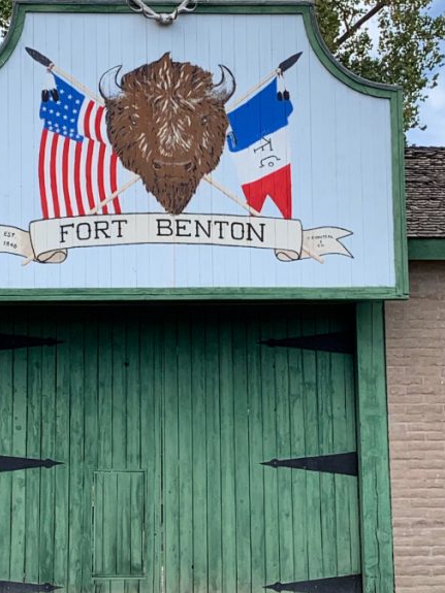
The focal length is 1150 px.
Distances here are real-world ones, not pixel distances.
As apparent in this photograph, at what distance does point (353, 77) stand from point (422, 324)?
2173mm

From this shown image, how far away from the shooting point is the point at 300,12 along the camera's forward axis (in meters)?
9.47

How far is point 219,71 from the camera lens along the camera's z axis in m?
9.33

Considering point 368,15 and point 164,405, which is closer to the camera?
point 164,405

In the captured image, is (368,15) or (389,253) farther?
(368,15)

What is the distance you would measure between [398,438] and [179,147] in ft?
9.96

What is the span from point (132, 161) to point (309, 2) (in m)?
1.93

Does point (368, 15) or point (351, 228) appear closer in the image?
point (351, 228)

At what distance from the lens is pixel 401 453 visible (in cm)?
971

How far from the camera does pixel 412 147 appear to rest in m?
11.5

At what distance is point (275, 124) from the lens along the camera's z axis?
30.4 feet

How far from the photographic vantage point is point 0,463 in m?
9.46

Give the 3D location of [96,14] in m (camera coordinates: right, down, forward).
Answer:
(-1.02, -2.28, 9.33)

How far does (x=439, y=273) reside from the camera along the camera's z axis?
996cm

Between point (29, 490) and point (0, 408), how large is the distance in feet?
2.36

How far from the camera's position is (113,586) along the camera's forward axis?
9.45 metres

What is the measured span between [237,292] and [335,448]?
1723mm

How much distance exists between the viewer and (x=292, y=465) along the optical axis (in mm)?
9680

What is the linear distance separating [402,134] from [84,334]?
310cm

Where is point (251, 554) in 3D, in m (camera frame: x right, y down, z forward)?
(0.24, 2.14, 9.57)

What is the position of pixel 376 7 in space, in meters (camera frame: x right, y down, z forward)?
(3.17, -5.96, 24.07)
